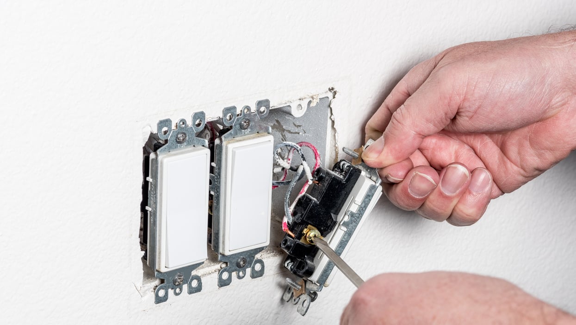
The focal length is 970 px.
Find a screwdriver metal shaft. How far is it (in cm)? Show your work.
Location: (338, 261)
Endpoints: (314, 237), (361, 284)
Size in the image = sqrt((361 - 314)^2 + (284 - 237)^2) = 66 px
Actual size: about 3.5 cm
Distance from the camera = focal length * actual size / size in the image = 970 * 3.5 / 66 = 51.4 cm
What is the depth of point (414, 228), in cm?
62.3
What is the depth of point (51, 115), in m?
0.446
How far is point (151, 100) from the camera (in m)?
0.472
